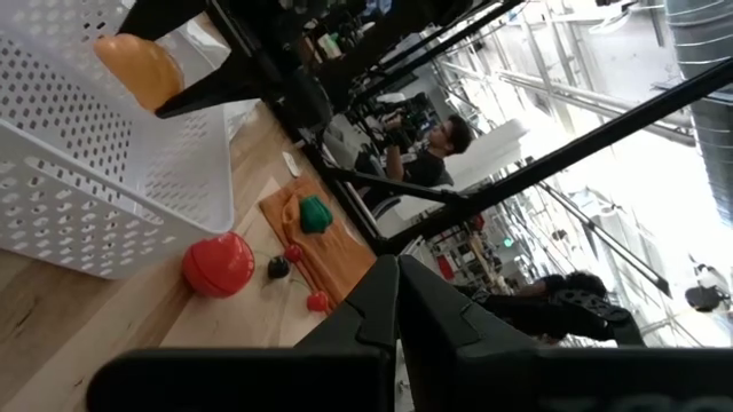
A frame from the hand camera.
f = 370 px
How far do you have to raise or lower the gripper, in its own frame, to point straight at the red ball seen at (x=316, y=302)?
208 millimetres down.

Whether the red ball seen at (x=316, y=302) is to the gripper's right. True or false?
False.

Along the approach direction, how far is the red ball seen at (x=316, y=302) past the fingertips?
Approx. 293 millimetres.

